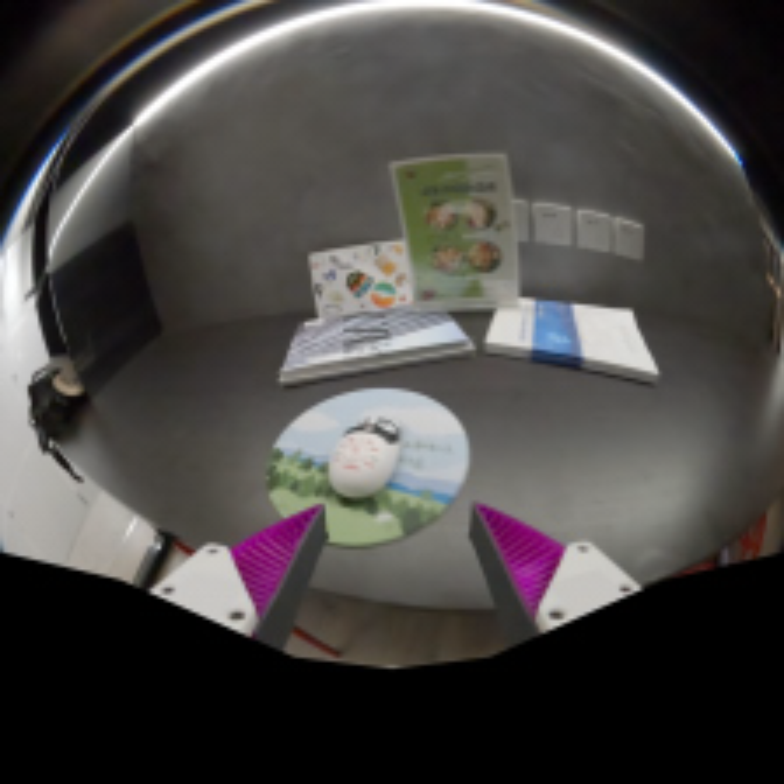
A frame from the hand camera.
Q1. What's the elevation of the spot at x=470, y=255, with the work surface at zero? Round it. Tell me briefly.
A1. Its height is 5 inches.

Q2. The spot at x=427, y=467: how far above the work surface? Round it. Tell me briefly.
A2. It's 0 inches up.

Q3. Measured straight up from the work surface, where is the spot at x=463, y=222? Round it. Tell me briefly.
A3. It's 8 inches up.

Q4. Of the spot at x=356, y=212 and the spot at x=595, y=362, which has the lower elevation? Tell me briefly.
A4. It's the spot at x=595, y=362.

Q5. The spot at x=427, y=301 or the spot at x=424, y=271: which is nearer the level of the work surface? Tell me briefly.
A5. The spot at x=427, y=301 is lower.

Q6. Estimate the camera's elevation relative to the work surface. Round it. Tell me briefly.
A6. It's 9 inches up.

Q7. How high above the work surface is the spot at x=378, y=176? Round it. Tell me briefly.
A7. It's 12 inches up.

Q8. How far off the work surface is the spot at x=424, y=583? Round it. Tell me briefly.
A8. Its height is 0 inches.

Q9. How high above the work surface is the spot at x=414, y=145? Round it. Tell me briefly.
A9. It's 14 inches up.

